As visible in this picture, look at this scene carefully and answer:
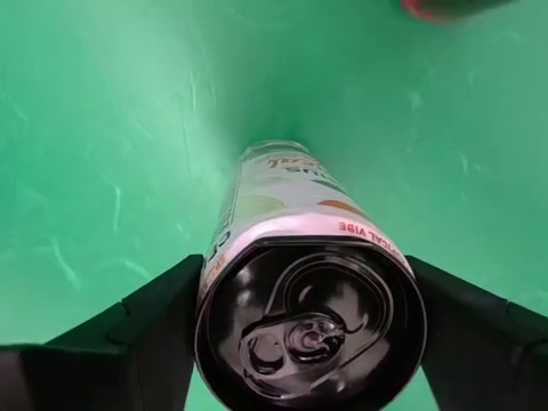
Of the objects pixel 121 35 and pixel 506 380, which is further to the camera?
pixel 121 35

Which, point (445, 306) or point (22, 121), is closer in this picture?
point (445, 306)

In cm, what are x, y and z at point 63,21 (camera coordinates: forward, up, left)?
(21.3, 10.8, 12.4)

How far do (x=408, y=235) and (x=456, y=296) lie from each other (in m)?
0.180

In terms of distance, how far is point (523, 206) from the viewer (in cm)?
24.7

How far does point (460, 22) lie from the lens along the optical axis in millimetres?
215

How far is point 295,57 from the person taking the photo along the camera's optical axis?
22.1 centimetres

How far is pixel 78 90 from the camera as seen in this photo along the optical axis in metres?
0.226

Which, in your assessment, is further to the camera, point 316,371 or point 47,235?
point 47,235

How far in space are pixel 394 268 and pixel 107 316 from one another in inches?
2.39

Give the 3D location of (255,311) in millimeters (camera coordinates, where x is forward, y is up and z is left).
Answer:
(84, -24, 4)

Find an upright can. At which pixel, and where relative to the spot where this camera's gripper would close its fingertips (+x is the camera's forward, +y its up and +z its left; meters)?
[299, 287], offset (-0.026, 0.002, 0.003)

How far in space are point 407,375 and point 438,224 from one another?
0.598 feet

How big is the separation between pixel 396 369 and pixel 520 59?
0.709 ft

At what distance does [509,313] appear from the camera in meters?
0.070

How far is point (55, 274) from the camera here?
25.3 cm

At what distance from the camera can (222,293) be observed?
82mm

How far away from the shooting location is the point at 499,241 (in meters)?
0.254
